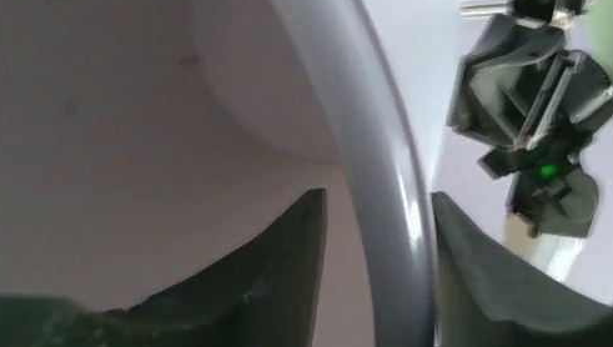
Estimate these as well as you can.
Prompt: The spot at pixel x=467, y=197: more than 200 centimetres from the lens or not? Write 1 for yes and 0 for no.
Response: 0

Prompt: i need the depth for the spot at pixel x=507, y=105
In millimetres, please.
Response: about 392 millimetres

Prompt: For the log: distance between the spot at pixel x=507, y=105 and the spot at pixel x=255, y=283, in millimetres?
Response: about 353 millimetres

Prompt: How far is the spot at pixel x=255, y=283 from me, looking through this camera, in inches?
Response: about 3.4 inches

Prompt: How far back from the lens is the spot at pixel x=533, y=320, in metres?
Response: about 0.062 metres

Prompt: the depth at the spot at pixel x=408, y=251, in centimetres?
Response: about 9.3 centimetres

